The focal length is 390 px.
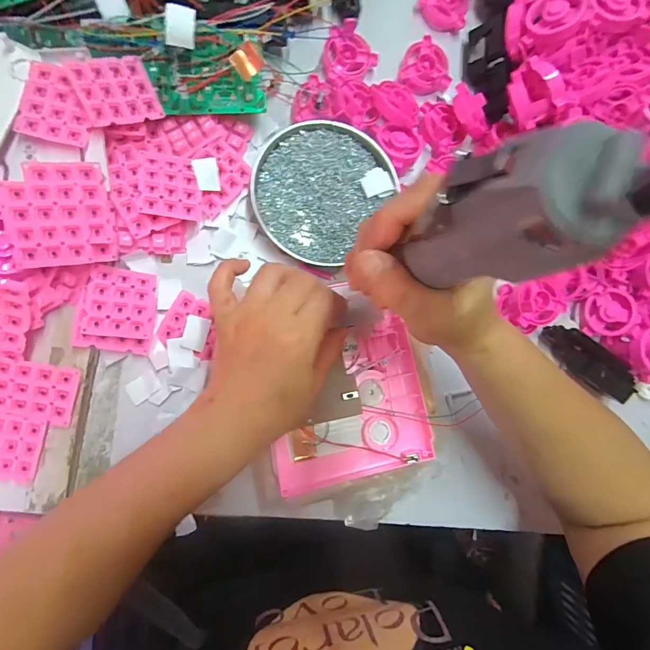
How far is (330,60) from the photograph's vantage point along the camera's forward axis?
38.3 centimetres

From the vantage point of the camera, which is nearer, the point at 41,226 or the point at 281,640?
the point at 281,640

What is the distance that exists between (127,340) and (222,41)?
271 mm

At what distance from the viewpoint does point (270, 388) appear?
24.8 cm

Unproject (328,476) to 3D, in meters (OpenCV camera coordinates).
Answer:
(0.003, 0.126, 0.322)

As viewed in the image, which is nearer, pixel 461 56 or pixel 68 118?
pixel 68 118

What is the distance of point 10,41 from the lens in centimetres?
30.2

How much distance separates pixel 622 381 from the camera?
0.384m

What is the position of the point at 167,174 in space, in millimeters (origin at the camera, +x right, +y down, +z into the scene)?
(-136, -130, 336)

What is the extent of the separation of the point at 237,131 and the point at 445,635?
0.419 m

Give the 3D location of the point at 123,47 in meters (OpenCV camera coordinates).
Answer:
(-0.169, -0.233, 0.327)

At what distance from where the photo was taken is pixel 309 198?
14.74 inches

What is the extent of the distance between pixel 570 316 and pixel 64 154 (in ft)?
1.635

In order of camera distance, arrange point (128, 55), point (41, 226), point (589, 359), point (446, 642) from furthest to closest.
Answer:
point (589, 359), point (128, 55), point (41, 226), point (446, 642)

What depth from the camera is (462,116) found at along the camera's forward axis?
388 millimetres

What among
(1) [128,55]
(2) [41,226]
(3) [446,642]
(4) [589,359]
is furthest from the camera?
(4) [589,359]

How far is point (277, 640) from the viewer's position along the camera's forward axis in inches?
9.19

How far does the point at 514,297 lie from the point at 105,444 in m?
0.397

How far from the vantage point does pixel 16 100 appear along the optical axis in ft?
0.978

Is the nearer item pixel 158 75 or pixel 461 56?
pixel 158 75

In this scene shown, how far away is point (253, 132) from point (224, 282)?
189 millimetres

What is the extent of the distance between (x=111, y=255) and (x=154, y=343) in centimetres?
8.1

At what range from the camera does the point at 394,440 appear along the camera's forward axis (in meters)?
0.334
